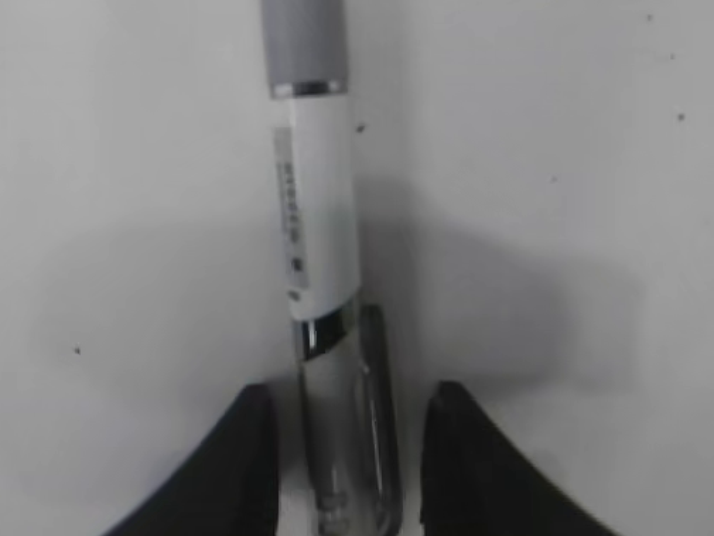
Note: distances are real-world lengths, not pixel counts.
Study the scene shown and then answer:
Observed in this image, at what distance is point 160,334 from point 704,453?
0.097 m

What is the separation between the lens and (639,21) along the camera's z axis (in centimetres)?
10.4

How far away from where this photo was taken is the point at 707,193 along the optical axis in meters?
0.111

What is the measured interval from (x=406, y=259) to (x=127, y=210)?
0.149ft

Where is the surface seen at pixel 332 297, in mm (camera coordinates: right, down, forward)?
(-4, 4, 104)

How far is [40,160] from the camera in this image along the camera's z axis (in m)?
0.109

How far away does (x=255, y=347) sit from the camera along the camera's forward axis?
0.385 ft

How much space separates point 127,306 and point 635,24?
91 mm

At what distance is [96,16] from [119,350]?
0.053 meters

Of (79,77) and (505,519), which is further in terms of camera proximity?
(79,77)

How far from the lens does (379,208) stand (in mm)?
111

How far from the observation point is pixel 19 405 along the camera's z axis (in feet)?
0.394

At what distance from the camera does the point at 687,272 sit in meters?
0.115

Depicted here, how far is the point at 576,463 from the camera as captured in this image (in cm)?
12.4

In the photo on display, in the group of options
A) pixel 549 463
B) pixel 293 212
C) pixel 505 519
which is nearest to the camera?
pixel 505 519

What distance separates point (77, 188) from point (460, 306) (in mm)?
65

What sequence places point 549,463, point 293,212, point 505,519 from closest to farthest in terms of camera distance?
point 505,519
point 293,212
point 549,463

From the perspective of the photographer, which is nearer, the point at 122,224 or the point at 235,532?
the point at 235,532

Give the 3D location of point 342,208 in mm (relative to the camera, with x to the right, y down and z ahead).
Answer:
(-2, -9, 102)

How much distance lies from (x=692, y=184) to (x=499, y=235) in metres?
0.031

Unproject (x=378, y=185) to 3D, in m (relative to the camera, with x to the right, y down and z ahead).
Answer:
(0.003, -0.013, 0.110)

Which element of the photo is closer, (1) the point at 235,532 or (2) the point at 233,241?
(1) the point at 235,532

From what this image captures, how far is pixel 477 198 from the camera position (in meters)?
0.111
